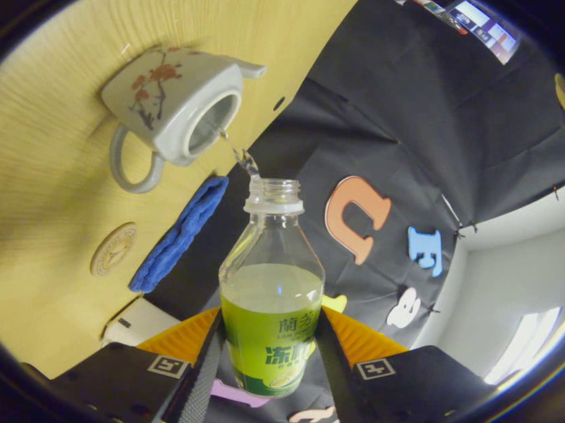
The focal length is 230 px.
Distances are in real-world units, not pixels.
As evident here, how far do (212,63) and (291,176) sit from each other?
716mm

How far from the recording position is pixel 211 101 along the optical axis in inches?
3.21

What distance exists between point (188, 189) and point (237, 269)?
0.343m

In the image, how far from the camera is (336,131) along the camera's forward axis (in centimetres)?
89.4

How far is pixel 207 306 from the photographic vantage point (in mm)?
611

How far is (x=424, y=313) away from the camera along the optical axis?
3.348ft

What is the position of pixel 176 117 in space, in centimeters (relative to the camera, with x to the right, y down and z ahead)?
(-4.1, -4.2, 7.2)

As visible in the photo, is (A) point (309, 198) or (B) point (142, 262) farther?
(A) point (309, 198)

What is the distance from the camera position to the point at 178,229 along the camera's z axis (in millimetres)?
449

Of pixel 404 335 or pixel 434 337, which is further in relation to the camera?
pixel 434 337

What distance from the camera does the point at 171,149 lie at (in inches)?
3.28

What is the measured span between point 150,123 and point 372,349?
152 mm

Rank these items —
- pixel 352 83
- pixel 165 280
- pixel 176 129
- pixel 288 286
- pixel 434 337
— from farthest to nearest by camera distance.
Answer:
pixel 434 337, pixel 352 83, pixel 165 280, pixel 288 286, pixel 176 129

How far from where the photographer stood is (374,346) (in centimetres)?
8.4

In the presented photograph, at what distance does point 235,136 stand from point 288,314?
0.476 m

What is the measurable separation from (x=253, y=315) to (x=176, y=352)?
47 mm

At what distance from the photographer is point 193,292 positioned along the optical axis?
1.990 feet

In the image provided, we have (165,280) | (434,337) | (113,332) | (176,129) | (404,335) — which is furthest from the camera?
(434,337)

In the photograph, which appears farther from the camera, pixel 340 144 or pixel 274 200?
pixel 340 144

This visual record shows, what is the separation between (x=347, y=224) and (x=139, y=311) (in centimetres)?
80.3

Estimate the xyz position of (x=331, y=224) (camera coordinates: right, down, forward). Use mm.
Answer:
(186, 55, 824)

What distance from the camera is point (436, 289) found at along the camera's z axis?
108.7 cm

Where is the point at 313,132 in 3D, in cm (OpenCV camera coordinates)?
(12.9, -36.6, 84.8)
